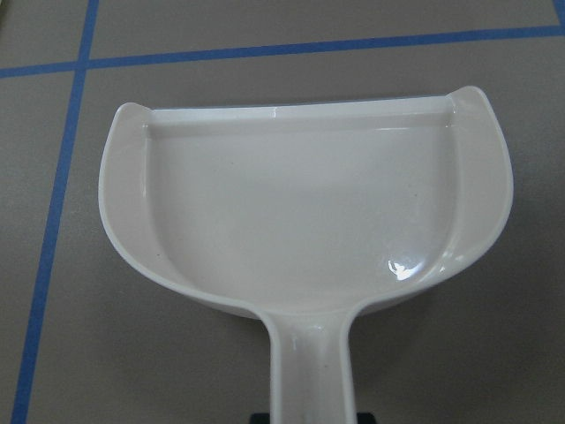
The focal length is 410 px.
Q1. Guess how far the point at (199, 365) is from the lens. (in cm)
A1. ~25.2 centimetres

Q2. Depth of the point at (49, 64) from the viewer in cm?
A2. ~34.5 centimetres

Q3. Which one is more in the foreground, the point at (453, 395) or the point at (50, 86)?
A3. the point at (453, 395)

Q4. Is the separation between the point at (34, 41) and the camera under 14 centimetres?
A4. no

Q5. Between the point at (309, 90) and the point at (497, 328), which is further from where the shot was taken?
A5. the point at (309, 90)

